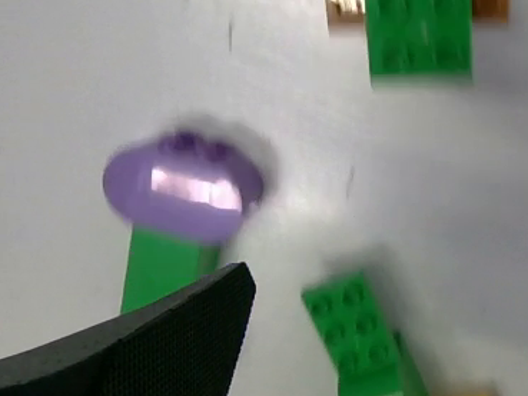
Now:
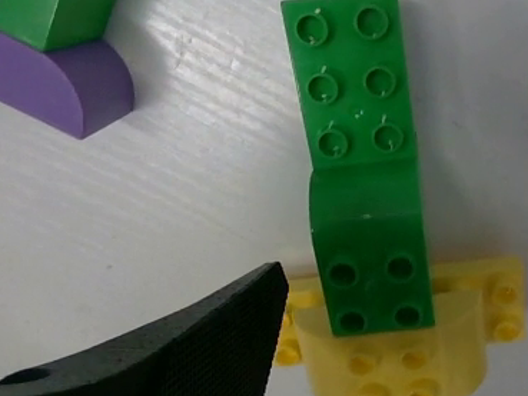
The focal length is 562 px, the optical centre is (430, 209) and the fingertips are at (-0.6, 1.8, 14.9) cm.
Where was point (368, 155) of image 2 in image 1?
[367, 366]
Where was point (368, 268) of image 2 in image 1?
out of view
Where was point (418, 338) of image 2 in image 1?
out of view
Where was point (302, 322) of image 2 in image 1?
out of view
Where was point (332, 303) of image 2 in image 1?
out of view
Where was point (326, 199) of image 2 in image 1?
out of view
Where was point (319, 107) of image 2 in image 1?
[334, 345]
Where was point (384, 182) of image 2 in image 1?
[379, 380]
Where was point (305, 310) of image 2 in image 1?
out of view
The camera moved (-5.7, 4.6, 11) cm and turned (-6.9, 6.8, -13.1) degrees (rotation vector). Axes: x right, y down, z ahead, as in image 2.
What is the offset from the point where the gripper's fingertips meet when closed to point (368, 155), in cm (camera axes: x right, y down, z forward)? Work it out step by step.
In image 1: (367, 366)
Lens distortion: small
With the camera's turn undone = (367, 366) rotated by (6.9, -6.8, 13.1) degrees = (275, 273)
Parallax in y = 273 − 155 = 118 px
Pixels from centre = 273 − 209 = 64 px
Depth = (focal length × move down − pixels from centre × move ahead) ÷ parallax = (562 × 4.6 − 64 × 11) ÷ 118 = (2585.2 − 704) ÷ 118 = 1881.2 ÷ 118 = 15.9 cm
Right of the camera = (x − centre x) × depth ÷ focal length = (368 − 430) × 15.9 ÷ 562 = -1.8 cm
Down from the camera = (y − centre y) × depth ÷ focal length = (155 − 209) × 15.9 ÷ 562 = -1.5 cm
Offset = (right, down, depth) − fingertips = (-1.8, -1.5, 15.9) − (-0.6, 1.8, 14.9) = (-1.2, -3.3, 1.0) cm
Is that point where the fingertips would close? no
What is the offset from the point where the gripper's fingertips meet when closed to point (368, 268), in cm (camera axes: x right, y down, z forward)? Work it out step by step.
In image 1: out of view, so can't triangulate
Depth ≈ 15.9 cm
Right of the camera = (x − centre x) × depth ÷ focal length = (368 − 430) × 15.9 ÷ 562 = -1.8 cm
Down from the camera = (y − centre y) × depth ÷ focal length = (268 − 209) × 15.9 ÷ 562 = 1.7 cm
Offset = (right, down, depth) − fingertips = (-1.8, 1.7, 15.9) − (-0.6, 1.8, 14.9) = (-1.2, -0.1, 1.0) cm
Is that point where the fingertips would close? maybe
